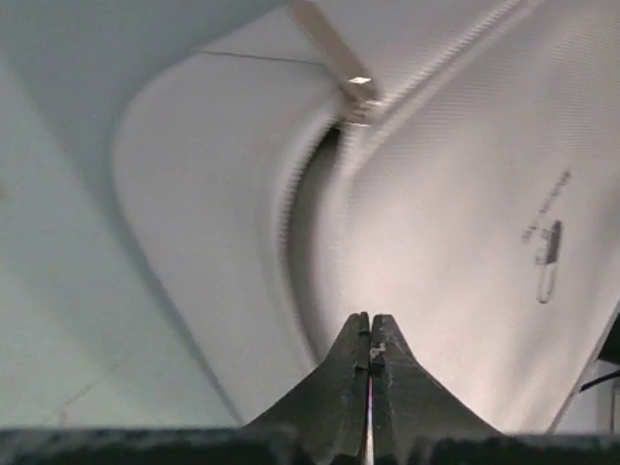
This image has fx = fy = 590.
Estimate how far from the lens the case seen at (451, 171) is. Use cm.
19 cm.
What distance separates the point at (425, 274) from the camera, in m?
0.19 m.
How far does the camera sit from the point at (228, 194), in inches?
Maybe 7 in.
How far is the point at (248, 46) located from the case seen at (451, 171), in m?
It comes to 0.07 m.
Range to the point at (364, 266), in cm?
The camera is 17 cm from the point at (364, 266).
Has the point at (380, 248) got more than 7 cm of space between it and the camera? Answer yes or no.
yes
